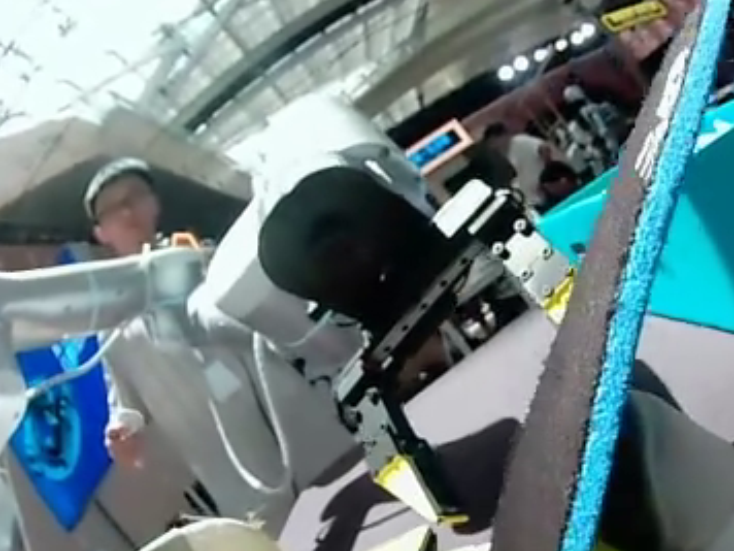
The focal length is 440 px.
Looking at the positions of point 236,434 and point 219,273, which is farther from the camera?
point 236,434

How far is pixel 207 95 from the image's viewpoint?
5307mm

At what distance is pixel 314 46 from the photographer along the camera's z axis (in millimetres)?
5571

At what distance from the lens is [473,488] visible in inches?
13.72

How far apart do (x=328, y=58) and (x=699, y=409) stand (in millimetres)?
6549

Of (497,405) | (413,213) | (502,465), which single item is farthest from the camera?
(497,405)

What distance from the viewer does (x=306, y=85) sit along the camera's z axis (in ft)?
19.829

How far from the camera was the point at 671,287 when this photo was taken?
0.307m

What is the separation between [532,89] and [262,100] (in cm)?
383.8

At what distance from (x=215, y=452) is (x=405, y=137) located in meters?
6.557

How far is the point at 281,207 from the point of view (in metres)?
0.188

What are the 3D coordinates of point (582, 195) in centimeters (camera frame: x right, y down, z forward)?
(30.0, -12.8, 57.0)

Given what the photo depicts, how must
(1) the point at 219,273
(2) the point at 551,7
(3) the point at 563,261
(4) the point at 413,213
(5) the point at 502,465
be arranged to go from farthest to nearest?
(2) the point at 551,7, (1) the point at 219,273, (5) the point at 502,465, (4) the point at 413,213, (3) the point at 563,261

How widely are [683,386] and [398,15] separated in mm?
6574

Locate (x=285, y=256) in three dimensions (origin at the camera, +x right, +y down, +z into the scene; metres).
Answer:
(-0.038, -0.009, 0.200)

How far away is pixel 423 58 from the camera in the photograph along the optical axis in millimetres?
6053

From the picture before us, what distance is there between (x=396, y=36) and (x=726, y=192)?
21.886 ft

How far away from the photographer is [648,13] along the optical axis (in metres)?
4.120

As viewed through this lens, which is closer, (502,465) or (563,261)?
(563,261)

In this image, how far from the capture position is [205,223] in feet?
20.938

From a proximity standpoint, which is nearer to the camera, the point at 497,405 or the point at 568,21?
the point at 497,405

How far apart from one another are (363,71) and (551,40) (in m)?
2.770

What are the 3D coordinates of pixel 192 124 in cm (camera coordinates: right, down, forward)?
(-256.7, -218.0, 558.8)
